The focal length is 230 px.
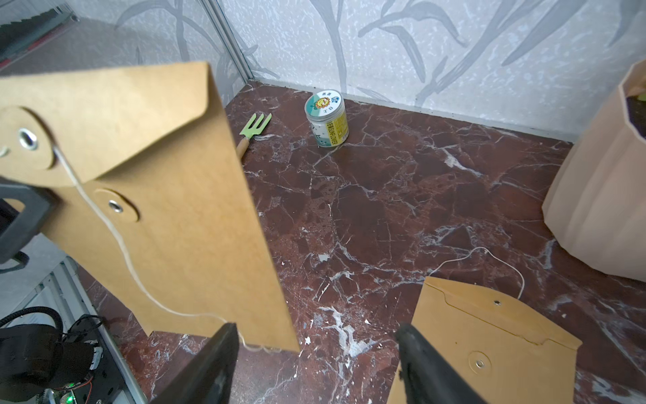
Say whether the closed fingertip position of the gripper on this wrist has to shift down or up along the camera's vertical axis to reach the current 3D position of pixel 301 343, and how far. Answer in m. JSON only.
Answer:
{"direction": "down", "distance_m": 0.153}

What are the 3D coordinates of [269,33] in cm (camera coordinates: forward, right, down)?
(63.2, -12.8, -43.9)

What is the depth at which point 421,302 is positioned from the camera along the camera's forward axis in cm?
33.5

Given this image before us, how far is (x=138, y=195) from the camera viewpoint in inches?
4.74

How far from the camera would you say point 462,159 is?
0.428 metres

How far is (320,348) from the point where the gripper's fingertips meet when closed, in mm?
291

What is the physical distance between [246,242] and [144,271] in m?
0.109

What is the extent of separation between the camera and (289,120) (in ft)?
2.042

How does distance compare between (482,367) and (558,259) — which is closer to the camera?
(482,367)

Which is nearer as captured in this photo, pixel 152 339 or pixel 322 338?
pixel 322 338

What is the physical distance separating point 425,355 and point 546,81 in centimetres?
52.3

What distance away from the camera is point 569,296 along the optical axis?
0.296m

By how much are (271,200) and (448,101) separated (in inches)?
17.22

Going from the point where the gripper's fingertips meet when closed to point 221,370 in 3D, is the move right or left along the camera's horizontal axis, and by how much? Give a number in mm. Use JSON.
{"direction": "left", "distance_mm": 33}

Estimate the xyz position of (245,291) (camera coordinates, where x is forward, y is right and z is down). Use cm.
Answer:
(15.9, -4.9, 5.7)

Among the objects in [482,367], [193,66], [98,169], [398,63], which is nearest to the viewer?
[193,66]

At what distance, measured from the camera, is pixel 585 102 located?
372mm

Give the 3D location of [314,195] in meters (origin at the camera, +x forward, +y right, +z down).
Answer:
(0.479, -0.002, -0.015)

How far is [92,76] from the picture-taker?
8.1 cm

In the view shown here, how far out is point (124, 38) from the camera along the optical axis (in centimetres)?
54.6

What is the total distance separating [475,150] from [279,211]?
1.309 feet

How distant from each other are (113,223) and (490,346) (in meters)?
0.414

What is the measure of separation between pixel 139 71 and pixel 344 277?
36.1 centimetres

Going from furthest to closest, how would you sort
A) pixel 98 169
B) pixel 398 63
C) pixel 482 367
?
pixel 398 63, pixel 482 367, pixel 98 169

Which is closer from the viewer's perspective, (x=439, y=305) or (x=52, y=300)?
(x=439, y=305)

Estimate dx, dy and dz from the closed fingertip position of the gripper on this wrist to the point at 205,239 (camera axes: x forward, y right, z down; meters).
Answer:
(0.038, -0.066, -0.031)

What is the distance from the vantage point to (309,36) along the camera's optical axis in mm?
569
